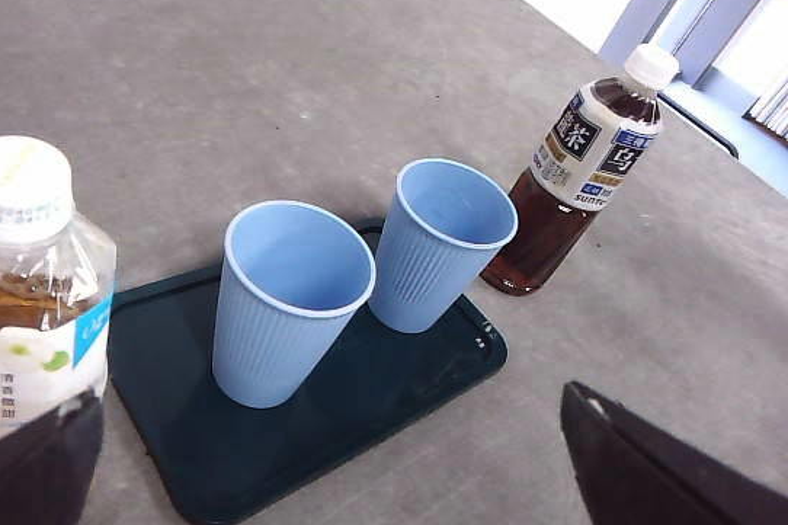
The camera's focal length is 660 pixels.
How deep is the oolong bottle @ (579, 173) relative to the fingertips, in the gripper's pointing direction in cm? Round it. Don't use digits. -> thirty-five centimetres
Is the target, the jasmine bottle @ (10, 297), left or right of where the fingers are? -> left
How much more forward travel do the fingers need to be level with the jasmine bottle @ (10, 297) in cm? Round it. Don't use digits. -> eight centimetres
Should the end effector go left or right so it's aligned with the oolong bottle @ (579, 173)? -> right
